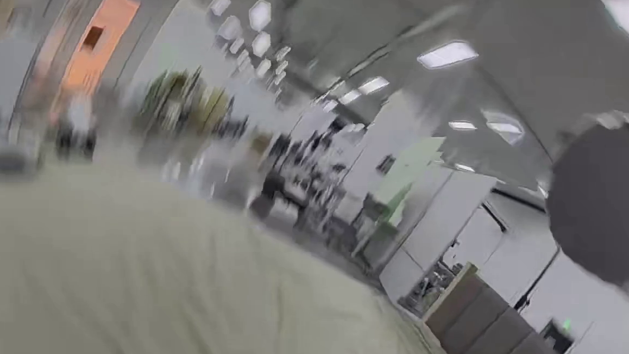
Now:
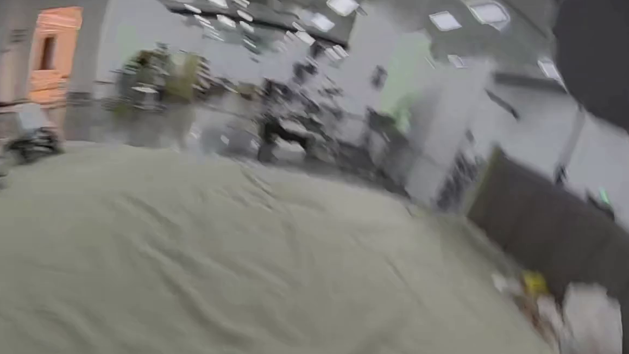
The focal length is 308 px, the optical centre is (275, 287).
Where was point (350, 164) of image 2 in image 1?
[336, 239]
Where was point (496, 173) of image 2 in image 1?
[465, 287]
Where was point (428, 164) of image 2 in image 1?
[408, 261]
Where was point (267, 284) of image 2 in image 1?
[257, 341]
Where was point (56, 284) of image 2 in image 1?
[89, 287]
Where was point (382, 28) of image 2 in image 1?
[403, 116]
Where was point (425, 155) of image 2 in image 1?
[407, 251]
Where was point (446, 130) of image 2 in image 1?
[433, 232]
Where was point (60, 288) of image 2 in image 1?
[93, 292]
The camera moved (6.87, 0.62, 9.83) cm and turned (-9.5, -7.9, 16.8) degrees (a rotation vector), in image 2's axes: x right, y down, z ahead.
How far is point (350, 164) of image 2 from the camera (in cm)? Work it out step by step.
Same point in image 1: (336, 239)
Lens distortion: too large to triangulate
Depth by eye ≈ 403.9 cm
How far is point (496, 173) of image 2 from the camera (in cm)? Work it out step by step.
Same point in image 1: (465, 287)
Lens distortion: too large to triangulate
Depth by eye ≈ 99.1 cm
